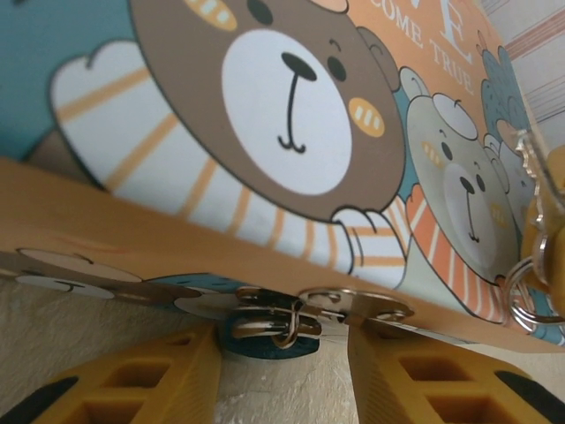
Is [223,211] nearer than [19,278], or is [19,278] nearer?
[223,211]

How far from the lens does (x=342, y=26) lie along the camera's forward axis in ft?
0.218

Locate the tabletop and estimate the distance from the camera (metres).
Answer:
(106, 327), 0.088 metres

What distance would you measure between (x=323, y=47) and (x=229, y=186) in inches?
1.41

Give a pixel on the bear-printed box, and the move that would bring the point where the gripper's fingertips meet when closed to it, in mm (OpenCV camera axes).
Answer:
[291, 106], offset (1, -50, -42)

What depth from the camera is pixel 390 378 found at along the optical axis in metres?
0.061

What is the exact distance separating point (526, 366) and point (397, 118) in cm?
23.9

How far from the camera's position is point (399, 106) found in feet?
0.230

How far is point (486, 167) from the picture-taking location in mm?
86

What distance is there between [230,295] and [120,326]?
3.9cm

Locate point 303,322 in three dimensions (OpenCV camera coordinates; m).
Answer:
(0.006, 0.027, 0.083)

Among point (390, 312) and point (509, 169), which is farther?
point (509, 169)

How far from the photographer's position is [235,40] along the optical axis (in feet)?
0.160

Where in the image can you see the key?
[531, 155]

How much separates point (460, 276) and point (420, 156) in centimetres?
2.4

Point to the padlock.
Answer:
[265, 340]

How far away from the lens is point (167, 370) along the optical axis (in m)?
0.070

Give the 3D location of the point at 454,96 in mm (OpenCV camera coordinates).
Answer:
(46, -29, 89)

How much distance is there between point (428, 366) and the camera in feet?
0.232

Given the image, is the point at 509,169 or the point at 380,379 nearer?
the point at 380,379

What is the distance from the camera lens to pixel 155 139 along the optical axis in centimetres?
3.7
